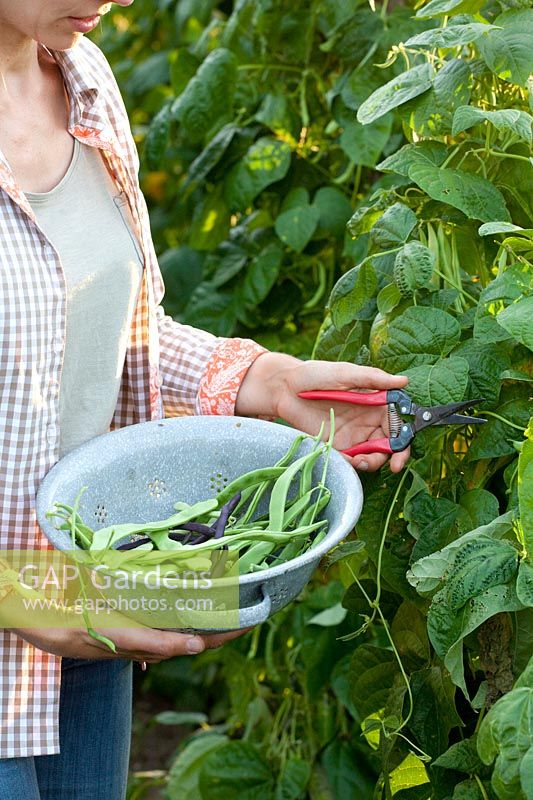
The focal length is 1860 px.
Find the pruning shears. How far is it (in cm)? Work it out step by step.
Location: (396, 421)
Opposite edges: (298, 395), (486, 421)
Size in pixels = √((486 − 298)² + (421 − 395)²) = 190 px
Real size ≈ 17.8 cm
Distance = focal length × real size / size in pixels = 1860 × 17.8 / 190 = 174.3 cm
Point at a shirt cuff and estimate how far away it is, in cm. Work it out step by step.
Location: (226, 375)
Opposite edges: (204, 413), (246, 339)
Size in pixels = √((246 − 204)² + (413 − 339)²) = 85 px
Real size ≈ 8.8 cm
Distance = focal length × real size / size in pixels = 1860 × 8.8 / 85 = 192.6 cm
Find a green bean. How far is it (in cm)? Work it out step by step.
Location: (150, 526)
Opposite edges: (92, 543), (216, 505)
Size in pixels = √((216 − 92)² + (543 − 505)²) = 130 px
Real size ≈ 11.8 cm
Distance = focal length × real size / size in pixels = 1860 × 11.8 / 130 = 168.8 cm
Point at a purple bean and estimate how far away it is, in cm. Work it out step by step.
Location: (226, 515)
Opposite edges: (215, 538), (238, 492)
Size in pixels = √((238 − 215)² + (538 − 492)²) = 51 px
Real size ≈ 4.8 cm
Distance = focal length × real size / size in pixels = 1860 × 4.8 / 51 = 175.1 cm
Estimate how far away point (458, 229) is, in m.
1.845
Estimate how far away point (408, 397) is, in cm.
173.9
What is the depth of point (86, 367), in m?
1.839
